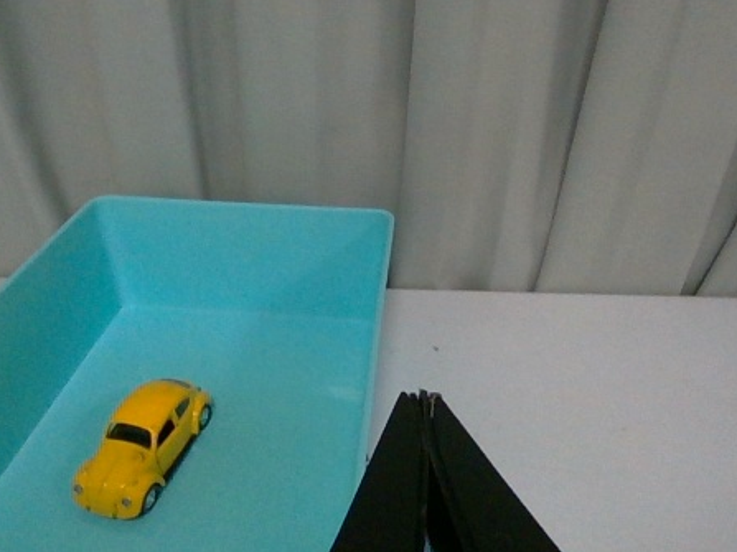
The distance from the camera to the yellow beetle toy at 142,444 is 38.3 centimetres.
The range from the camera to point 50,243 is 45.3 centimetres.
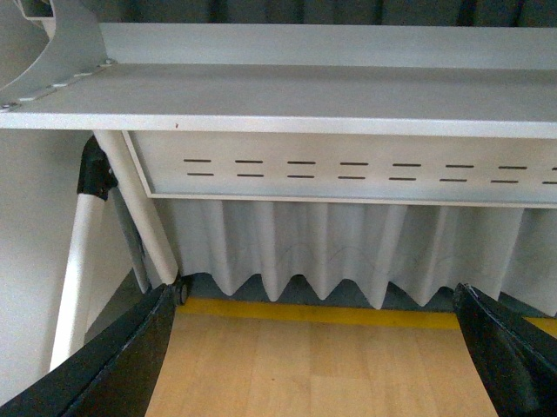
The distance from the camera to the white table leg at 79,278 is 47.5 centimetres.
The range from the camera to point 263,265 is 76.0 centimetres.
